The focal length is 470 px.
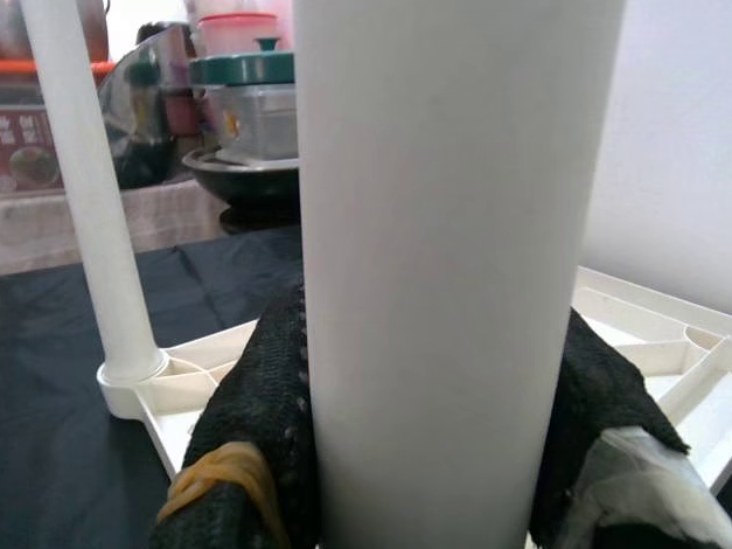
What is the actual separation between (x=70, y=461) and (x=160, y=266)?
0.917 ft

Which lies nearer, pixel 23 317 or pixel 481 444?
pixel 481 444

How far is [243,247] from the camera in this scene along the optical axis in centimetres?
58.0

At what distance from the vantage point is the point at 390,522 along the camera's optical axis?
62mm

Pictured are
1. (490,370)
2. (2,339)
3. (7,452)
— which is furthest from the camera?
(2,339)

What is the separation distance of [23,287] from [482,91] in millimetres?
571

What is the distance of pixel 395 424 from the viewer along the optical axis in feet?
0.185

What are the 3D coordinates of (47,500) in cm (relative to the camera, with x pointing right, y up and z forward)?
(-17.6, -12.5, 26.2)

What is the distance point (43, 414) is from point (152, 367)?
0.081 metres

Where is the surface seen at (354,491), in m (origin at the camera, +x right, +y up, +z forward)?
(-0.002, -0.028, 0.062)

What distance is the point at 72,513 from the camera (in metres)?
0.255

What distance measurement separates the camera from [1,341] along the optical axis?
1.311 ft

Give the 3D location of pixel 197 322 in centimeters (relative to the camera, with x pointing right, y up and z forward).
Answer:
(-15.0, -4.3, 41.9)

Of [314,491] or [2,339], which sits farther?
[2,339]

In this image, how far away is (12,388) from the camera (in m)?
0.345

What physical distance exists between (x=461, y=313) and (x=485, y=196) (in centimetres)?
1.4

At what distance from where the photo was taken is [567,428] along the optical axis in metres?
0.061

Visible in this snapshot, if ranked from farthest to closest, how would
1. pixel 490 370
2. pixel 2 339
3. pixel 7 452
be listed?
pixel 2 339 → pixel 7 452 → pixel 490 370

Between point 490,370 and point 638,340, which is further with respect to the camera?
point 638,340

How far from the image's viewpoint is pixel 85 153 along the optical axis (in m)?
0.274

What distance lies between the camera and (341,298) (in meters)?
0.056

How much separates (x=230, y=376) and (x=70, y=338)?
1.365 ft
